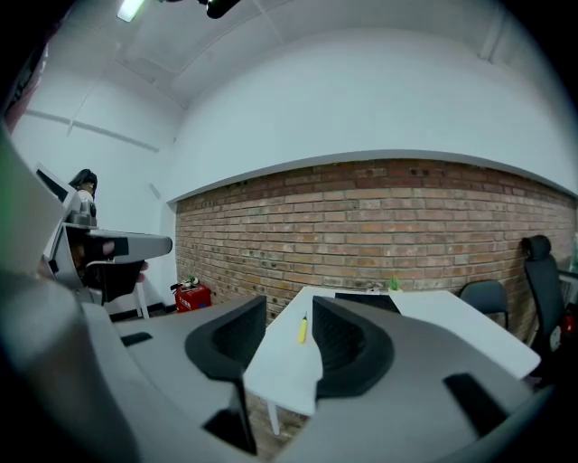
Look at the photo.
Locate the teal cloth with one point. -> The camera can't see the teal cloth from here.
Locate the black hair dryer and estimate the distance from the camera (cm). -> I can't spot any black hair dryer.
